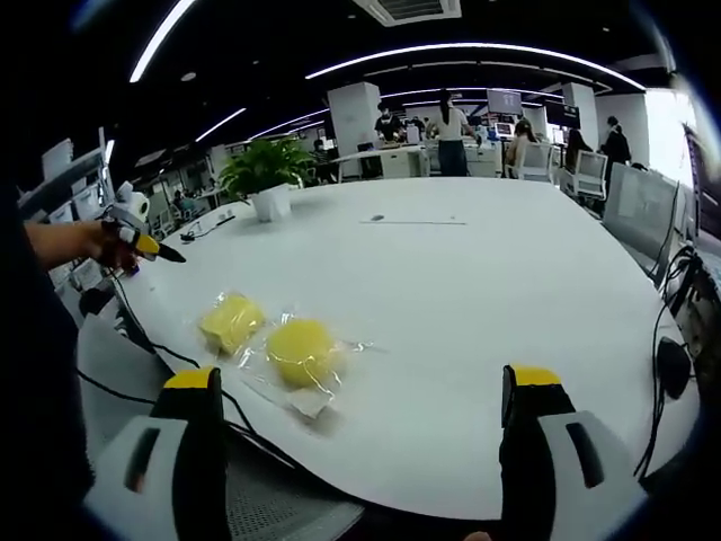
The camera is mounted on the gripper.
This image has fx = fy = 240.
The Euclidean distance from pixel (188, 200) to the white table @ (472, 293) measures 6.41 m.
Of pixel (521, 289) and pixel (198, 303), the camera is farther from pixel (198, 303).
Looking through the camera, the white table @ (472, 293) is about 0.33 m away.
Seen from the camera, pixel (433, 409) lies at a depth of 0.19 m.
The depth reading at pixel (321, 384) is 0.24 m.
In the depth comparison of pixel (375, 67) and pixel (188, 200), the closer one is pixel (375, 67).
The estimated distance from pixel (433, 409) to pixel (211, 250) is 0.85 m.
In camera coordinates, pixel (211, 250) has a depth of 0.74 m.
